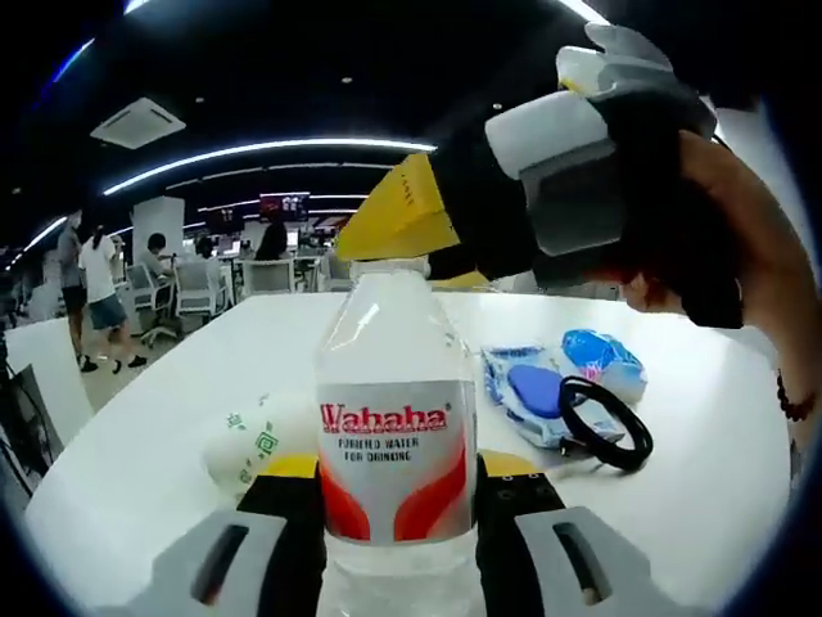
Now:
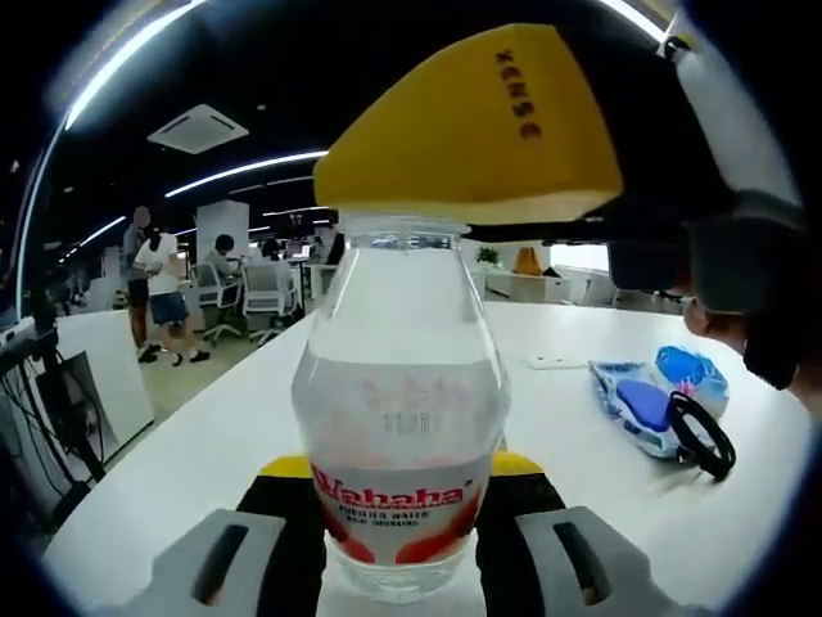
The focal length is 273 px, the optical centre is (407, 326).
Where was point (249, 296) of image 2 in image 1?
[182, 296]
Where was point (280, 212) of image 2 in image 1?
[213, 208]
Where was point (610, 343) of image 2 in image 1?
[516, 328]
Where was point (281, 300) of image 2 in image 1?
[213, 298]
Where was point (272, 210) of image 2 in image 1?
[206, 205]
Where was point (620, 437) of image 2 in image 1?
[506, 425]
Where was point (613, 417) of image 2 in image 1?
[496, 404]
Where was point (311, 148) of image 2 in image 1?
[246, 141]
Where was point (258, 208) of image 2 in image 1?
[193, 204]
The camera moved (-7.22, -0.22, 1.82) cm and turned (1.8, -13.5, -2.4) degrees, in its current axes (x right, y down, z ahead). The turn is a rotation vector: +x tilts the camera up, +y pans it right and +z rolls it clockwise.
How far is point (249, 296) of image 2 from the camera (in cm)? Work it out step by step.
In image 1: (182, 296)
Lens distortion: too large to triangulate
Depth by eye ≈ 281.5 cm
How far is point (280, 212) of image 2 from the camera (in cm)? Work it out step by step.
In image 1: (213, 208)
Lens distortion: too large to triangulate
Depth by eye ≈ 446.0 cm
